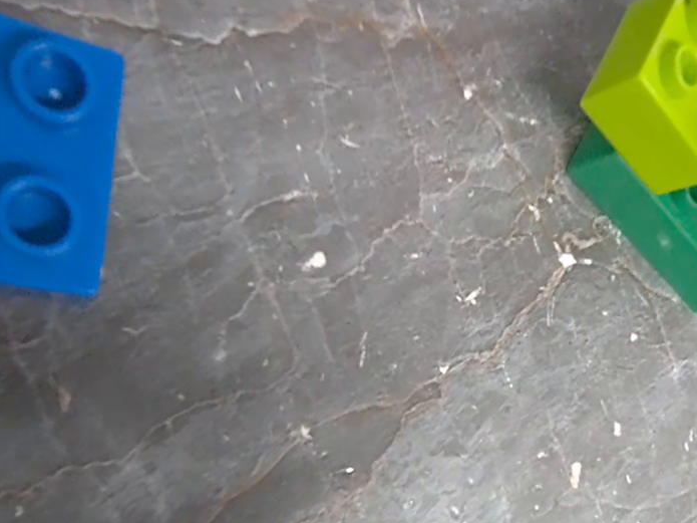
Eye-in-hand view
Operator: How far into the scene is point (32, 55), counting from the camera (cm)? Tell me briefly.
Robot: Point (32, 55) sits about 9.4 cm away.
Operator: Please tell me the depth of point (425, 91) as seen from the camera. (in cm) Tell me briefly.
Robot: 16.7 cm, roughly.
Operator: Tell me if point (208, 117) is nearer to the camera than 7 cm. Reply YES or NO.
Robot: NO
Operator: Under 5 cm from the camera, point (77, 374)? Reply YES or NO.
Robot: NO
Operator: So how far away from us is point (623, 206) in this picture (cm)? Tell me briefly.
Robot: 17.7 cm.
